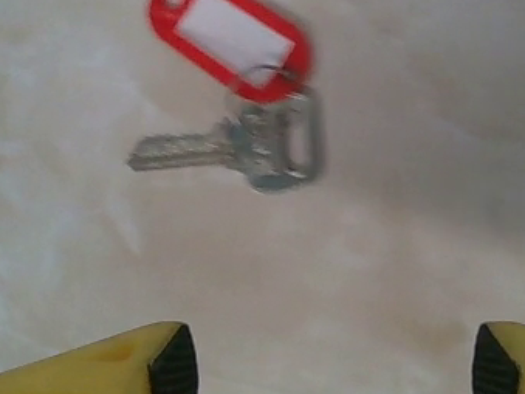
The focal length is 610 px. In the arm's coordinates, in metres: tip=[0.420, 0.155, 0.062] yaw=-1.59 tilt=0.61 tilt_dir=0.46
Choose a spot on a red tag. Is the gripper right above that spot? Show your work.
Red tag: at (205, 17)
Spot straight below the gripper: (400, 290)
Gap right in the picture ~ -0.048 m
Gap up in the picture ~ 0.067 m
Picture right, in the arm's axes = (cos(yaw), sin(yaw)) = (cos(-1.59), sin(-1.59)) = (-0.019, -1.000)
Picture up, in the arm's axes = (-sin(yaw), cos(yaw)) = (1.000, -0.019)
Move = gap right * picture right + gap up * picture up = -0.048 * (-0.019, -1.000) + 0.067 * (1.000, -0.019) = (0.068, 0.047) m
Goal = tip + move = (0.420, 0.155) + (0.068, 0.047) = (0.488, 0.202) m
Distance to move = sqrt(0.068**2 + 0.047**2) = 0.083 m
Lined up (within 0.02 m)? 0.083 >= 0.02, so no
